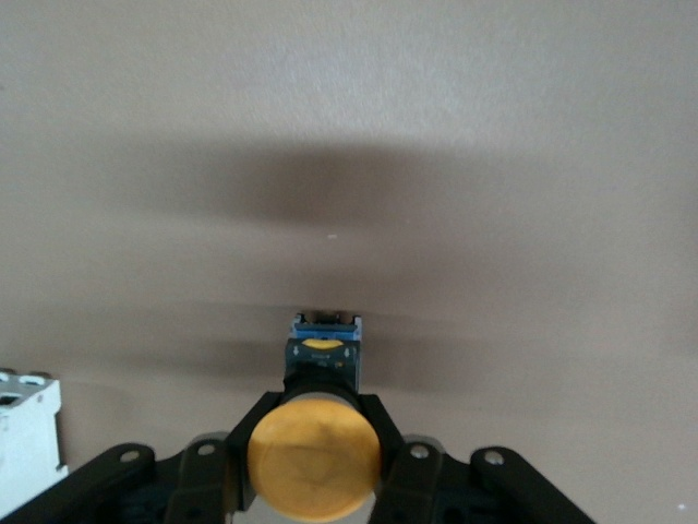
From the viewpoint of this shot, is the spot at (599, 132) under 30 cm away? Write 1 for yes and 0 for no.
1
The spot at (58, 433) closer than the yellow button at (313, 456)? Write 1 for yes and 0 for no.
0
